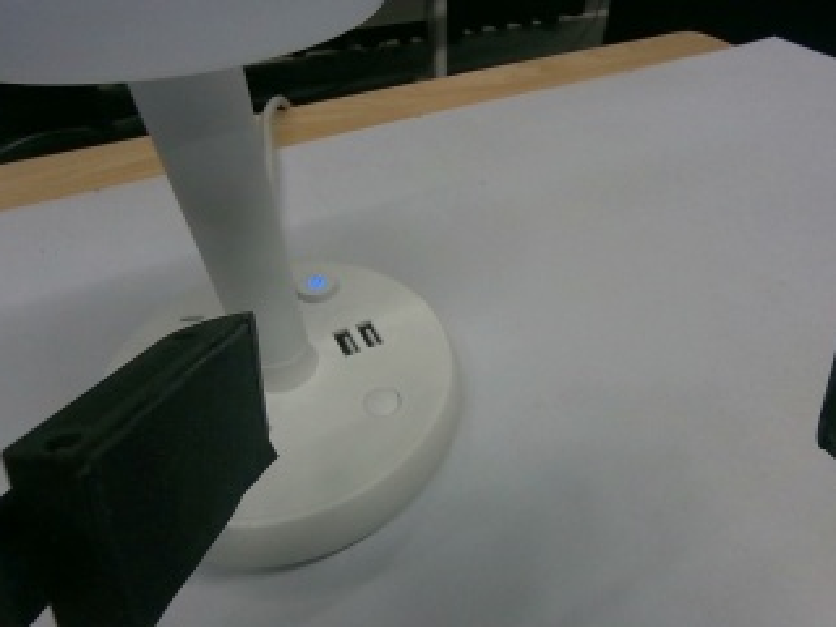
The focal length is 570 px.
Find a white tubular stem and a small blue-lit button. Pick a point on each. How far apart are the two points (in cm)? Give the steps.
White tubular stem: pixel (194, 108), depth ≈ 12.0 cm
Small blue-lit button: pixel (317, 286), depth ≈ 21.7 cm
Gap across the image ≈ 3.3 cm
Depth gap = 21.7 − 12.0 = 9.7 cm
Total distance = √(gap across the image² + depth gap²) = √(3.3² + 9.7²) = 10.2 cm
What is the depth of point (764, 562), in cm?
18.1
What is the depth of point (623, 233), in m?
0.308
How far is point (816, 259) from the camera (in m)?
0.299
